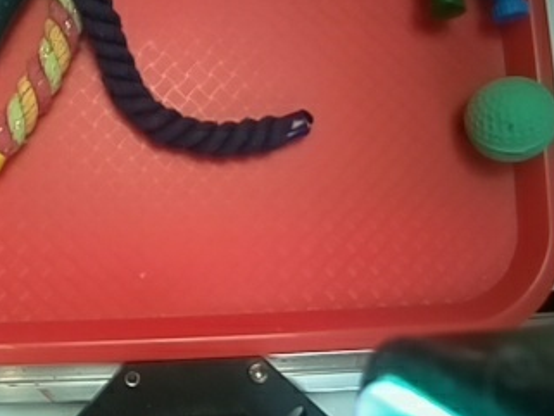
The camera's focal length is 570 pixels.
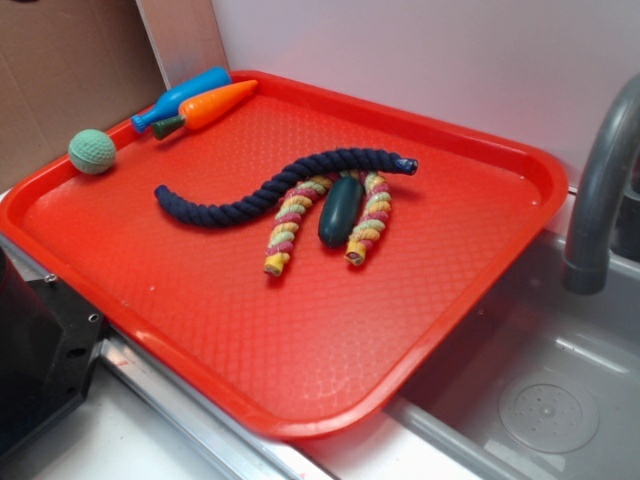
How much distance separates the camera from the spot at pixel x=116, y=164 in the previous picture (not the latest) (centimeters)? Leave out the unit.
27.2
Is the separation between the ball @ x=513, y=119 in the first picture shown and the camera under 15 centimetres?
no
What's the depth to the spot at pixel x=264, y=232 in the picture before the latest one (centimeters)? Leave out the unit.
28.8
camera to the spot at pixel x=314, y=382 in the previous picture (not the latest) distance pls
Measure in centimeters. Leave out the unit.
28.8
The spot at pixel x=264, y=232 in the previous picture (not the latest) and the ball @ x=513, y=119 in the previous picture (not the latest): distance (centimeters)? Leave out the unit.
12.4
